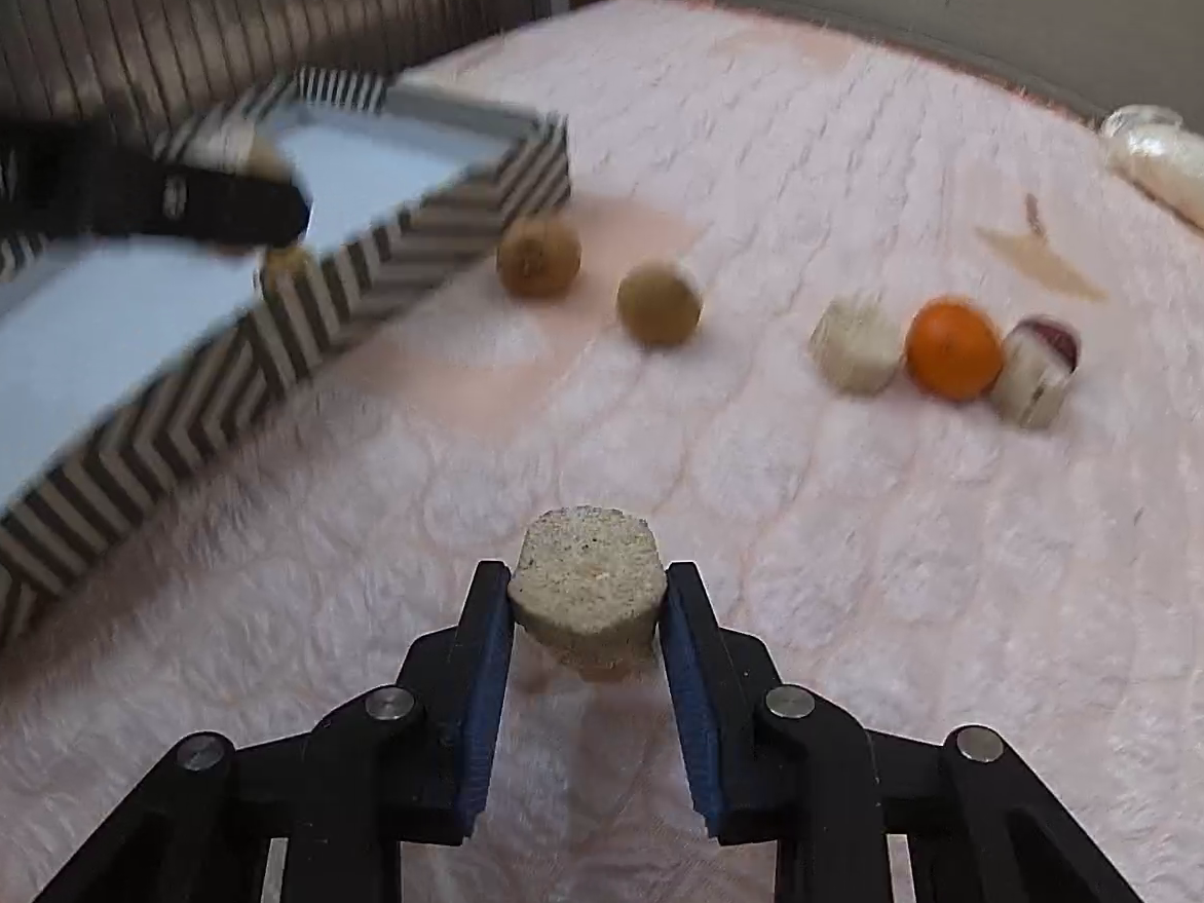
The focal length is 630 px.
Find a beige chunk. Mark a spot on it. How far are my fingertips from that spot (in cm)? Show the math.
Where the fingertips would meet: pixel (578, 597), depth ≈ 12.9 cm
Beige chunk: pixel (589, 580), depth ≈ 11.1 cm
Forward = object depth − fingertip depth = 11.1 − 12.9 = -1.8 cm
Right of the fingertips ≈ 0.2 cm
Down from the fingertips ≈ -0.8 cm
Total distance = √(forward² + right² + down²) = √((-1.8)² + 0.2² + (-0.8)²) = 2.0 cm
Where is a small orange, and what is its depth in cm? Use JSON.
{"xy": [954, 348], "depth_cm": 16.6}
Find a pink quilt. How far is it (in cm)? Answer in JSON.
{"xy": [937, 566], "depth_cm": 14.0}
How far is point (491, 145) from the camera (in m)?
0.27
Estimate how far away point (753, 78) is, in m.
0.37
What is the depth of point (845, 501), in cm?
15.5
